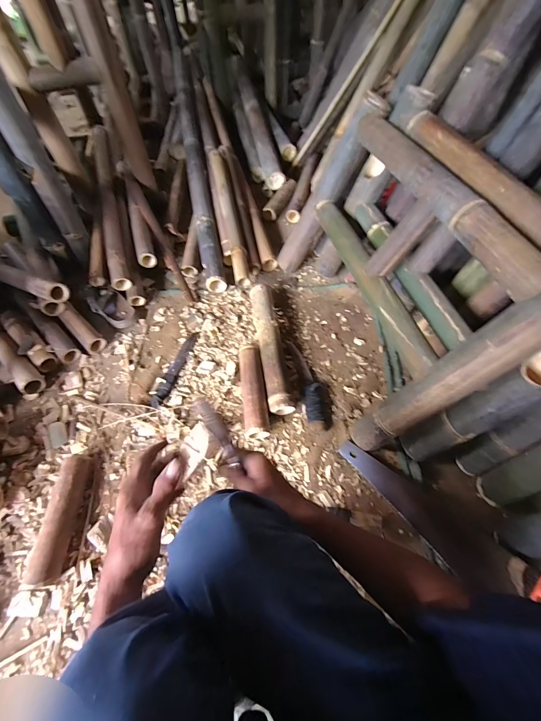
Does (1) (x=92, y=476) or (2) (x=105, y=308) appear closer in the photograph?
(1) (x=92, y=476)

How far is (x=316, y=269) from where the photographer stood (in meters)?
1.064

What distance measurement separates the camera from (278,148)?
1.363 metres

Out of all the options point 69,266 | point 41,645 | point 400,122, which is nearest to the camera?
point 41,645

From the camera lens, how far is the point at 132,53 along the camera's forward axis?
1.702 metres

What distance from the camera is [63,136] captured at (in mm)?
1032

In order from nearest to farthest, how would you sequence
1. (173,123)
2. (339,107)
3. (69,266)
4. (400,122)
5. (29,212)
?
1. (400,122)
2. (29,212)
3. (69,266)
4. (339,107)
5. (173,123)

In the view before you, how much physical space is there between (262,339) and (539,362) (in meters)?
0.580

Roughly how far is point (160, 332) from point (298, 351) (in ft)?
1.381

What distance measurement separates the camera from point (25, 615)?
0.586m

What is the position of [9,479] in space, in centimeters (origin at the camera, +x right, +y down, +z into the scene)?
(-59.3, 27.1, 71.5)

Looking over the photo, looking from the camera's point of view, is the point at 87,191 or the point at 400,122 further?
the point at 87,191

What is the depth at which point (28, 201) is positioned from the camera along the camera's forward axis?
894mm

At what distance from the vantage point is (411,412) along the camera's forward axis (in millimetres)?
612

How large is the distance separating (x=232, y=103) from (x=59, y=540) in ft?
6.069

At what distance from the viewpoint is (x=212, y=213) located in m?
1.141

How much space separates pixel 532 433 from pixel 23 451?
1.091 m

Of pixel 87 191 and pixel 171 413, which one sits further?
pixel 87 191

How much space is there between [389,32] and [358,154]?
767mm

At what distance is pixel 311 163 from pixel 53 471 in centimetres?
148.5

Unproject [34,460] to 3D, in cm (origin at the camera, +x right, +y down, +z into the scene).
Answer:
(-55.7, 23.7, 74.4)

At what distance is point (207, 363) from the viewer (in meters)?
0.877

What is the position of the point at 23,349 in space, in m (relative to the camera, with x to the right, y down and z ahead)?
(-0.686, -0.031, 0.873)
